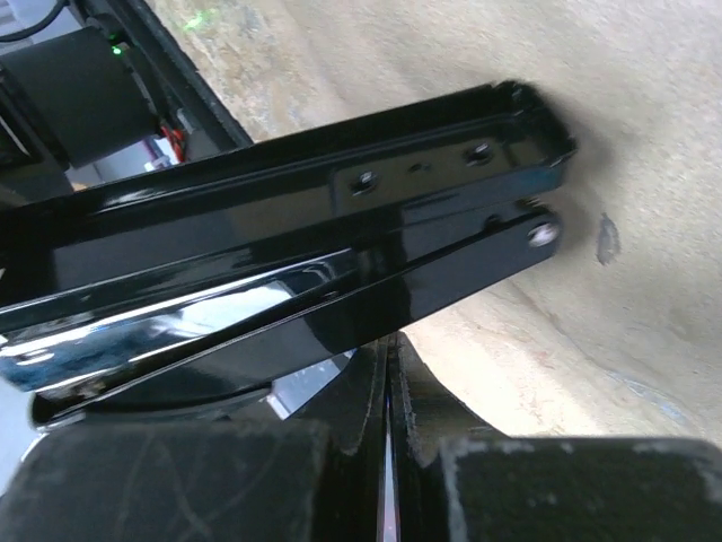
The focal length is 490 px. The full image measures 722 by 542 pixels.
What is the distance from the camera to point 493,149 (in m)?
0.102

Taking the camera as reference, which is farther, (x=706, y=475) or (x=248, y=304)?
(x=248, y=304)

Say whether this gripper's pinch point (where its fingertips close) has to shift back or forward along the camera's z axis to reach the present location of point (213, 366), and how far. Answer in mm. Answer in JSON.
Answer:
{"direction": "back", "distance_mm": 29}

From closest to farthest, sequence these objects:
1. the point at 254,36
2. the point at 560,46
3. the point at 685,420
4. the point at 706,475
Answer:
the point at 706,475 < the point at 560,46 < the point at 685,420 < the point at 254,36

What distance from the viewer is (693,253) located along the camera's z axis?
9.8cm

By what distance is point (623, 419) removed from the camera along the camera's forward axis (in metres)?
0.147

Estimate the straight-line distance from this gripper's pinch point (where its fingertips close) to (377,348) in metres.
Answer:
0.027

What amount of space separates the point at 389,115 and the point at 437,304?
4.4 centimetres

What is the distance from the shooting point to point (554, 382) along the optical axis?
0.165 meters

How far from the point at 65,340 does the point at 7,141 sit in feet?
0.555

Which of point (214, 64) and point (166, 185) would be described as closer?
point (166, 185)

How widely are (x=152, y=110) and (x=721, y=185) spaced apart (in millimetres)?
277

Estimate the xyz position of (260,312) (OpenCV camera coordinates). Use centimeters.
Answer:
(-2.3, 0.9, 11.2)

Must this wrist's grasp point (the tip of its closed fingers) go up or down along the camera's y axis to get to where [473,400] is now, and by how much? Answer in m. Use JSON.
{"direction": "down", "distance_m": 0.032}

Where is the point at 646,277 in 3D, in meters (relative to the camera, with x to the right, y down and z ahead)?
(0.067, 0.001, 0.111)

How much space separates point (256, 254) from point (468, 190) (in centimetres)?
4.5

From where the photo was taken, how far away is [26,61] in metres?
0.251

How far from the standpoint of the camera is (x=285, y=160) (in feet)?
0.368

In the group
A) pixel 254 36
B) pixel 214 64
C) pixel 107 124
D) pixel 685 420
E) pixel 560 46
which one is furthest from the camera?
pixel 107 124

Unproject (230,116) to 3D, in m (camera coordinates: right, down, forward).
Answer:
(-0.066, -0.079, 0.256)

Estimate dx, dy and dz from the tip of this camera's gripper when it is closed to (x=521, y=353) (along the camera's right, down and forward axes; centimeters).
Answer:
(5.0, 0.1, 2.3)

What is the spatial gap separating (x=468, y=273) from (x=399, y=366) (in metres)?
0.026

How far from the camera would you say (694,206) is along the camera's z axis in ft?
0.303

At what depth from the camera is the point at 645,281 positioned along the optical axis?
11.2 centimetres

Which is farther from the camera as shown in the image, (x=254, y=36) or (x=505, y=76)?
(x=254, y=36)

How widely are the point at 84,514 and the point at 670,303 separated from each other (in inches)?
4.69

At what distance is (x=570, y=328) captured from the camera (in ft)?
0.466
